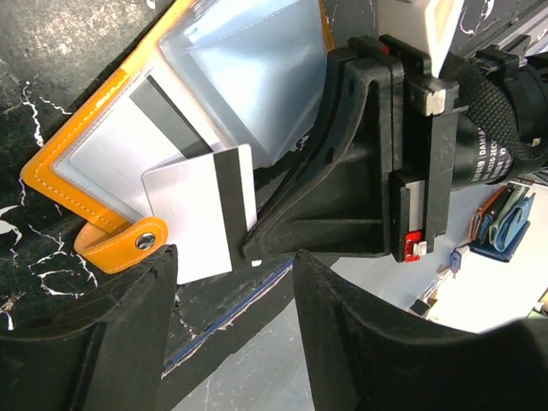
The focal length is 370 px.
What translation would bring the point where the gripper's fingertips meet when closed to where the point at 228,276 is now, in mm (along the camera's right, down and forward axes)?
(-18, 33, 124)

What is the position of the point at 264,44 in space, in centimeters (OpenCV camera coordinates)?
(-0.5, -7.4, 17.0)

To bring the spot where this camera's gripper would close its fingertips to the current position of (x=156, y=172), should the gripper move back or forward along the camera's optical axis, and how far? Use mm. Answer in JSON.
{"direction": "forward", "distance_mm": 20}

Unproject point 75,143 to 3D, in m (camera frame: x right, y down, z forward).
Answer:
(-0.077, -0.024, 0.137)

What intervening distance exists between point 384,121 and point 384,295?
0.474 meters

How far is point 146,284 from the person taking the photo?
101 mm

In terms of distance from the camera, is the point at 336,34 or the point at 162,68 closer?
the point at 162,68

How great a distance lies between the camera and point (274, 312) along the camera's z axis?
1.131 ft

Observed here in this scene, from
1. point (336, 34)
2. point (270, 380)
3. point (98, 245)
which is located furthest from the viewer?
point (270, 380)

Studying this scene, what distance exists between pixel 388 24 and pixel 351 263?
0.293 metres

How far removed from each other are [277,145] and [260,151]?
0.037ft

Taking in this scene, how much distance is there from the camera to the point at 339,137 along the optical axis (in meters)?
0.173

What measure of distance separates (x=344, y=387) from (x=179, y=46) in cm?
13.4

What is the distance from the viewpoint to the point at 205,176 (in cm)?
18.2

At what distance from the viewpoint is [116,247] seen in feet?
0.528

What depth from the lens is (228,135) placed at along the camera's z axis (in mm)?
187

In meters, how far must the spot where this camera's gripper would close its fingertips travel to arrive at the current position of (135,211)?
0.056

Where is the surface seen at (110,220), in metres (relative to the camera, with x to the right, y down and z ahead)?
(-0.076, 0.007, 0.165)

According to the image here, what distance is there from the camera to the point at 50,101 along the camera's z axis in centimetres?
13.0

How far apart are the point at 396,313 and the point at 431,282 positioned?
0.765 m

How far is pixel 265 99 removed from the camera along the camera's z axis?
0.188 meters

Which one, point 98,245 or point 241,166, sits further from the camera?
point 241,166

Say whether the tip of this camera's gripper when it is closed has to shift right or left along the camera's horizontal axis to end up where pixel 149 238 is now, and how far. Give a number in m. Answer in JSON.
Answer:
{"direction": "left", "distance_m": 0.041}

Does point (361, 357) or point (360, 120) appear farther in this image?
point (360, 120)

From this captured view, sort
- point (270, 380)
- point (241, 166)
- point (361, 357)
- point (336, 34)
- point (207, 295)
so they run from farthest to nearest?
point (270, 380)
point (207, 295)
point (336, 34)
point (241, 166)
point (361, 357)

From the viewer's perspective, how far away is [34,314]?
6.54 inches

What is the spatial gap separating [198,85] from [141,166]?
0.145 ft
